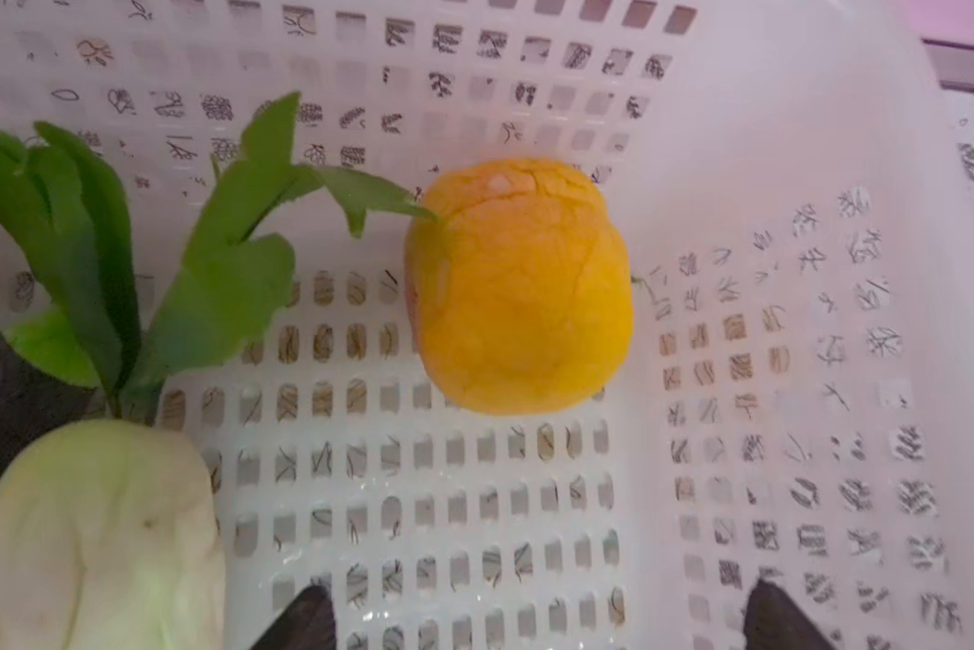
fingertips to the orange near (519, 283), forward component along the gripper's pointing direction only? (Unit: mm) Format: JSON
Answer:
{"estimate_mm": 63}
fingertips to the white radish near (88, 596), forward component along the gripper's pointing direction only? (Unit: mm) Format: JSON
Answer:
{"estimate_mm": 22}
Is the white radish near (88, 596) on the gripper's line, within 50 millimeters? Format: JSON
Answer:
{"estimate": false}
